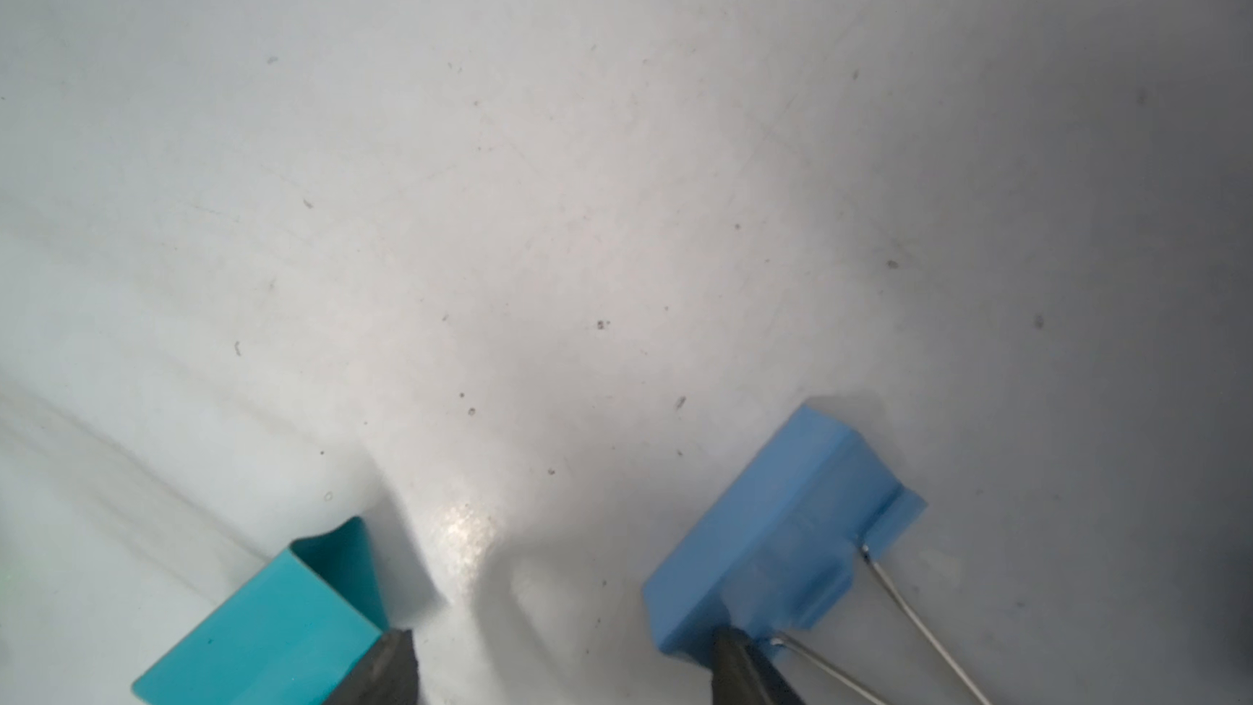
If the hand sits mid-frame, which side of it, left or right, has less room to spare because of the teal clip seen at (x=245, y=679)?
Left
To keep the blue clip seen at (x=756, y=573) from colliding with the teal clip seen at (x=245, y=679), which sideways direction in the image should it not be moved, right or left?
Left
